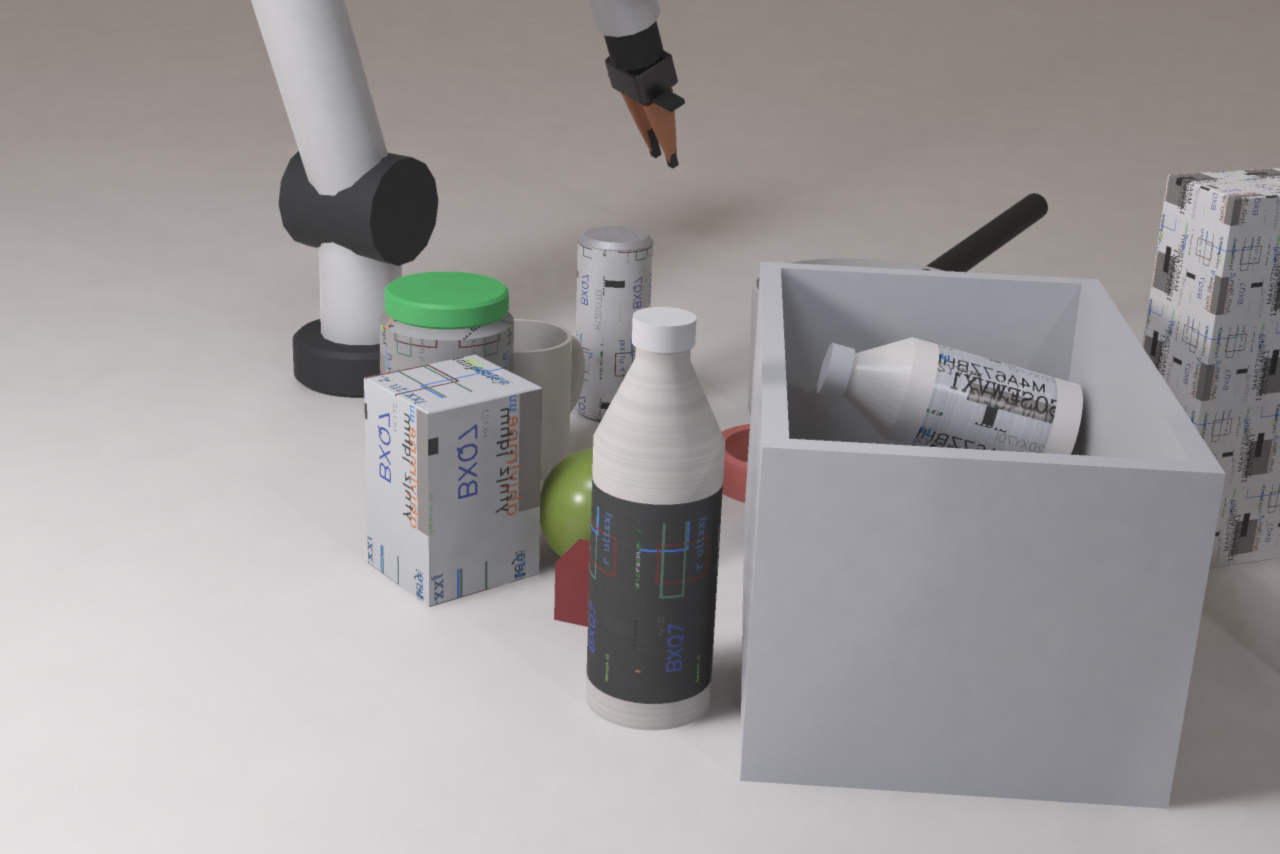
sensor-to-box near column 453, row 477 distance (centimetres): 96
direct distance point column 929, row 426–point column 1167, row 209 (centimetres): 20
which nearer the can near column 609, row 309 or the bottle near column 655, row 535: bottle
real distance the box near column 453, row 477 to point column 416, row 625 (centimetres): 8
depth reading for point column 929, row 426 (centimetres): 97
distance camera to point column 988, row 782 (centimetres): 82
